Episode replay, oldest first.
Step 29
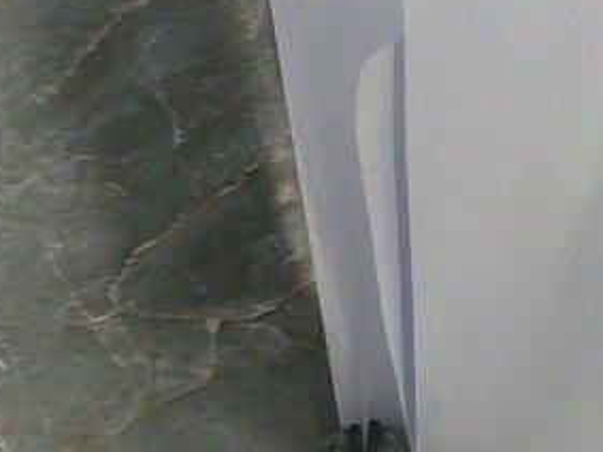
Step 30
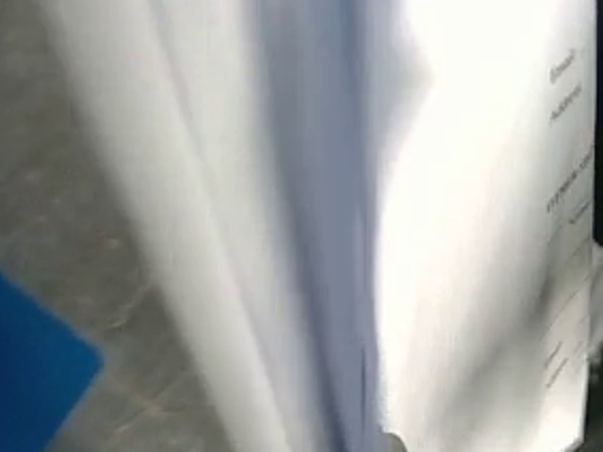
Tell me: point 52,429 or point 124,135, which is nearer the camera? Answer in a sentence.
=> Of point 52,429 and point 124,135, nearest the camera position is point 52,429.
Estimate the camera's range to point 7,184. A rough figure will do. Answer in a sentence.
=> From the viewpoint of this photo, point 7,184 is 413 mm away.
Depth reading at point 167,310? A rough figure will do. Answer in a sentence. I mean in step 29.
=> The depth of point 167,310 is 132 mm.
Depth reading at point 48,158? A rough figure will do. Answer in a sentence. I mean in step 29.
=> The distance from the camera to point 48,158 is 122 mm.
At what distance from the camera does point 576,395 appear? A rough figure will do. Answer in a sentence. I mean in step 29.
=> The z-distance from the camera to point 576,395 is 150 mm.
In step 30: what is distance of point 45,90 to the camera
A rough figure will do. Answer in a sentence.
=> The range from the camera to point 45,90 is 438 mm.
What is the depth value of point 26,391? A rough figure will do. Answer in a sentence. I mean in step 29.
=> Point 26,391 sits 132 mm from the camera.
